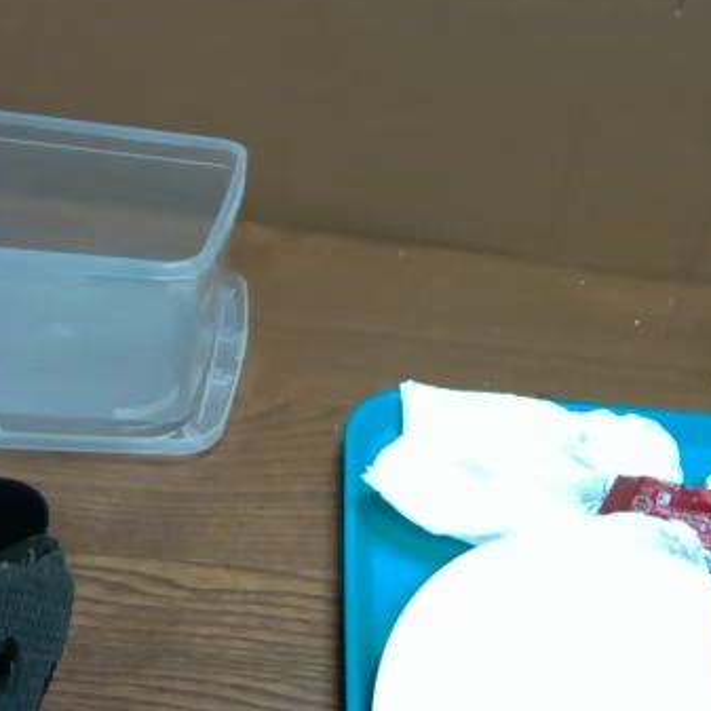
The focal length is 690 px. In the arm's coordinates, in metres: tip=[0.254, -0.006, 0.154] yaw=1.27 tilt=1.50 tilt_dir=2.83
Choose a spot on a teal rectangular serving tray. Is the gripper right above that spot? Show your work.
Teal rectangular serving tray: pixel (395, 553)
Spot straight below the gripper: below the image
Error right in the image ~ 0.025 m
Error up in the image ~ 0.150 m
Image right, in the arm's axes = (cos(yaw), sin(yaw)) = (cos(1.27), sin(1.27)) = (0.296, 0.955)
Image up, in the arm's axes = (-sin(yaw), cos(yaw)) = (-0.955, 0.296)
Move = error right * image right + error up * image up = 0.025 * (0.296, 0.955) + 0.150 * (-0.955, 0.296) = (-0.136, 0.068) m
New position = tip + move = (0.254, -0.006) + (-0.136, 0.068) = (0.118, 0.062) m
Length of the move = sqrt((-0.136)**2 + 0.068**2) = 0.152 m
Lined up (within 0.02 m)? 0.152 >= 0.02, so no
